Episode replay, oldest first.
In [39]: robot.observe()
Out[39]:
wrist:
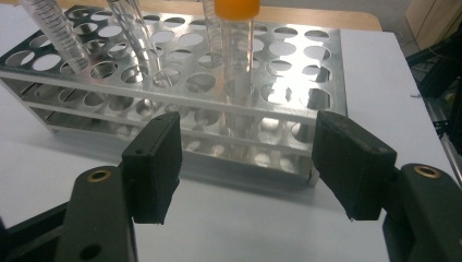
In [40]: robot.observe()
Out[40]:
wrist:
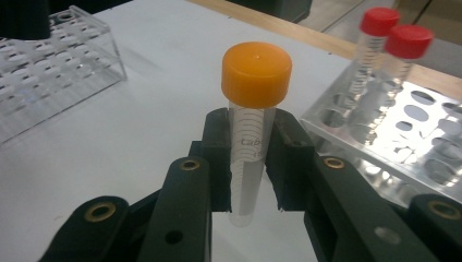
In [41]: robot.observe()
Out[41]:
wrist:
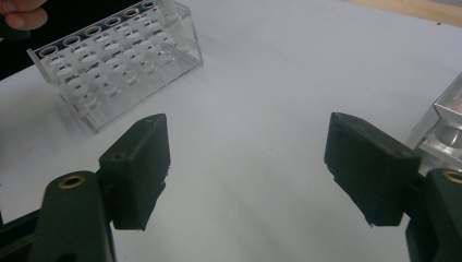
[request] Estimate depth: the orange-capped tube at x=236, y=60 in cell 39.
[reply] 12.4 cm.
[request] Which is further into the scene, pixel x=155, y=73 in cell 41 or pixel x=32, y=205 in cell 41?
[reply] Pixel x=155, y=73 in cell 41, it's more distant.
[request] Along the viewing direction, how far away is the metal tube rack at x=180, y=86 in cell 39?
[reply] That's 14.5 cm.
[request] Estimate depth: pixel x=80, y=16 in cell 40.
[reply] About 24.3 cm.
